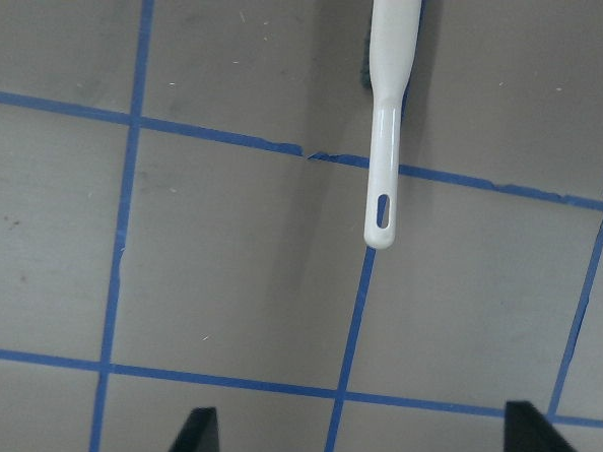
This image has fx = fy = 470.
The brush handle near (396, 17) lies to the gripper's right.
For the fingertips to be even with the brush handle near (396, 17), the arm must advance two hundred forty-one millimetres.
